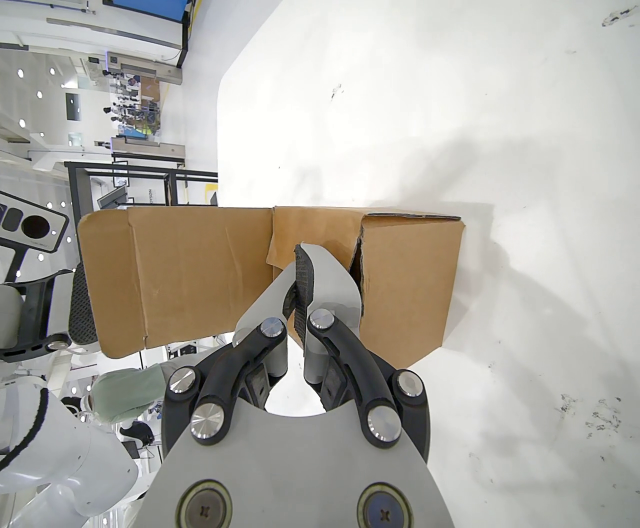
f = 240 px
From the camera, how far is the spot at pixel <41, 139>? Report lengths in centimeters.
363.9 centimeters
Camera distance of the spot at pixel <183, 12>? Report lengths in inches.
118.2 inches
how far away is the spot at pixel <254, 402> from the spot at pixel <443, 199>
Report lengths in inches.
5.7 inches
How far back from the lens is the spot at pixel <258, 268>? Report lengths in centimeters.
15.4 centimeters
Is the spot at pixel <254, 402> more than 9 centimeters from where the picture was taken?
no
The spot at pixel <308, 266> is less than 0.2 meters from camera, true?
yes
